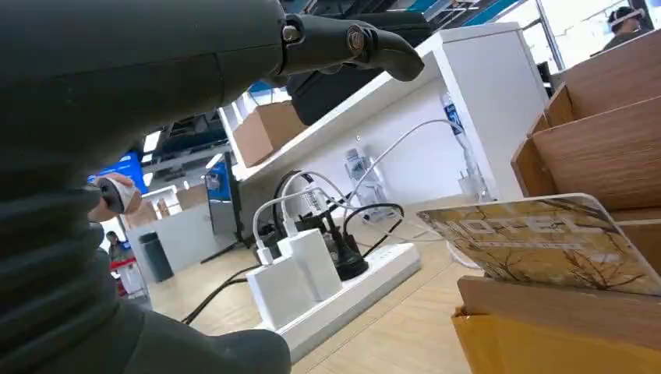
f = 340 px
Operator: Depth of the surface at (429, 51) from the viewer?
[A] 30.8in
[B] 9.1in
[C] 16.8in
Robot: C
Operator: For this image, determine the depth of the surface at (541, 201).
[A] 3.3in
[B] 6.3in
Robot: A
